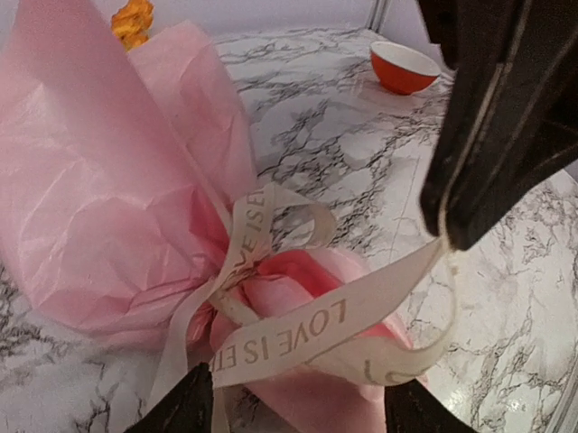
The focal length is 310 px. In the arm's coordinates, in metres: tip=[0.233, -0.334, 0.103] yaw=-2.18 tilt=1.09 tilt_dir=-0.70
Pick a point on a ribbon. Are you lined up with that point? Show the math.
Ribbon: pixel (370, 360)
Where the gripper would land if it went straight down: (285, 391)
Offset right in the image: about 0.018 m
Offset up in the image: about 0.002 m
Image right, in the arm's axes = (cos(yaw), sin(yaw)) = (cos(-2.18), sin(-2.18)) = (-0.572, -0.820)
Image up, in the arm's axes = (-sin(yaw), cos(yaw)) = (0.820, -0.572)
Move = offset right * image right + offset up * image up = 0.018 * (-0.572, -0.820) + 0.002 * (0.820, -0.572) = (-0.009, -0.016) m
Goal = tip + move = (0.233, -0.334) + (-0.009, -0.016) = (0.224, -0.350) m
Length of the move = sqrt((-0.009)^2 + (-0.016)^2) = 0.018 m
Lined up (within 0.02 m)? 0.018 < 0.02, so yes
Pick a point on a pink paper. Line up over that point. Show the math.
Pink paper: pixel (111, 140)
Where the gripper would land if it went straight down: (285, 391)
Offset right in the image: about -0.107 m
Offset up in the image: about 0.117 m
Image right, in the arm's axes = (cos(yaw), sin(yaw)) = (cos(-2.18), sin(-2.18)) = (-0.572, -0.820)
Image up, in the arm's axes = (-sin(yaw), cos(yaw)) = (0.820, -0.572)
Move = offset right * image right + offset up * image up = -0.107 * (-0.572, -0.820) + 0.117 * (0.820, -0.572) = (0.157, 0.021) m
Goal = tip + move = (0.233, -0.334) + (0.157, 0.021) = (0.390, -0.313) m
Length of the move = sqrt(0.157^2 + 0.021^2) = 0.158 m
Lined up to begin with (within 0.02 m)? 0.158 >= 0.02, so no
